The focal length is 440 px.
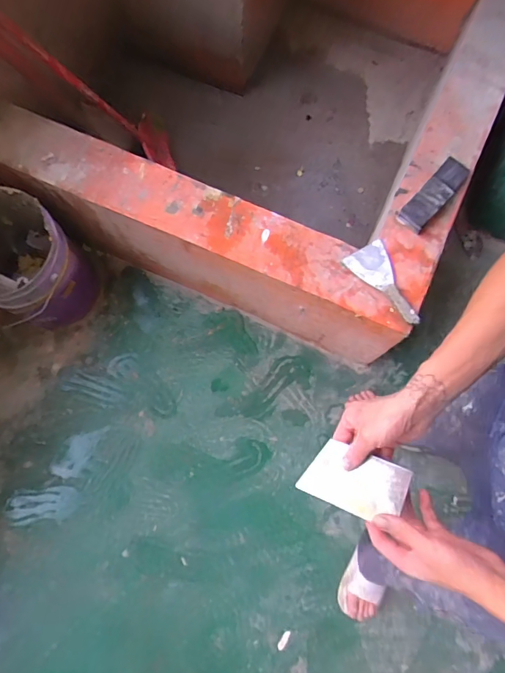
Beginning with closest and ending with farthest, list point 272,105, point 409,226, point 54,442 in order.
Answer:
point 409,226
point 54,442
point 272,105

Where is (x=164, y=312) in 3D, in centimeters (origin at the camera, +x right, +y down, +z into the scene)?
(-28.5, -7.6, 143.7)

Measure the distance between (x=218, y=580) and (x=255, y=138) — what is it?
1409 mm

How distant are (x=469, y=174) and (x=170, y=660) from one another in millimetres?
1509

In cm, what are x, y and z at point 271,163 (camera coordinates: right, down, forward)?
(6.4, -57.3, 146.4)

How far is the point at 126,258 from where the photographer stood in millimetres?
1432

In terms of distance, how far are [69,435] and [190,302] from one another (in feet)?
1.799

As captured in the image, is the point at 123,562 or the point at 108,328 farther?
the point at 108,328

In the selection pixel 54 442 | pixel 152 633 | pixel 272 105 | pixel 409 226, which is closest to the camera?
pixel 409 226

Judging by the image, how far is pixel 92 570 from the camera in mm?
1235

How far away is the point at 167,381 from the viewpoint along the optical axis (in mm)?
1377

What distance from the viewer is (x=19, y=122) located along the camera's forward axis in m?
1.128

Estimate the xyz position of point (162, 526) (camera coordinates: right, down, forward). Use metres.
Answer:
(-0.261, 0.548, 1.278)

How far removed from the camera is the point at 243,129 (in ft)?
5.060

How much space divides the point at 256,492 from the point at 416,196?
93.1 cm

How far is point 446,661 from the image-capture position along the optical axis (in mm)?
1226

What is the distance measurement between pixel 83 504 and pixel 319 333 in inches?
33.38

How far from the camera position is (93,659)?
1180 mm

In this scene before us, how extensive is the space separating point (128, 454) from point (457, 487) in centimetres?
99.2

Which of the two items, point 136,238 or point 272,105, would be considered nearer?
point 136,238

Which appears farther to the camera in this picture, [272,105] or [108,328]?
[272,105]

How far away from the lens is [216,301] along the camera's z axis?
1.429 meters

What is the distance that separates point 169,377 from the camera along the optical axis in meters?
1.379
